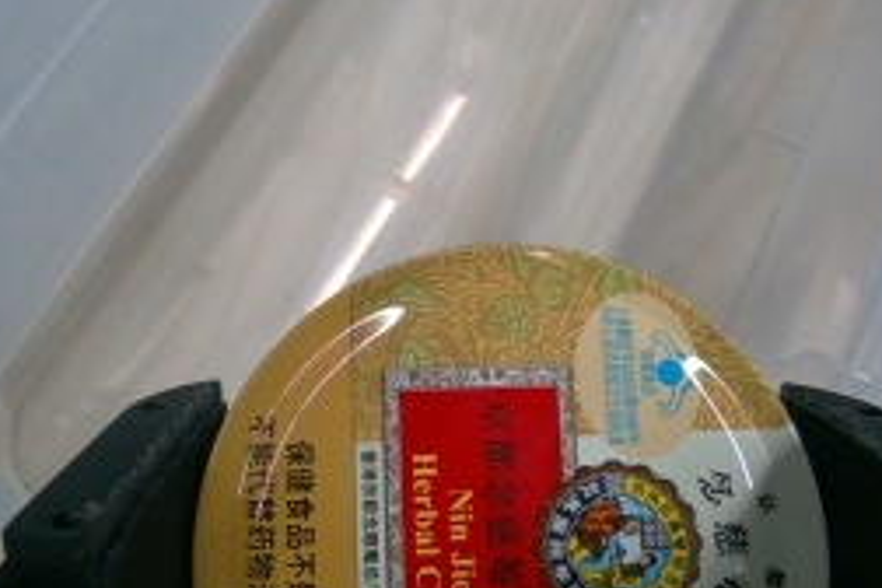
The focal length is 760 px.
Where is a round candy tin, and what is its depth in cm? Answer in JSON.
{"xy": [509, 547], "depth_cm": 7.5}
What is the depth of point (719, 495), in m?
0.076
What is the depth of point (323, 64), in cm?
25.7
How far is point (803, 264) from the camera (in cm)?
24.3
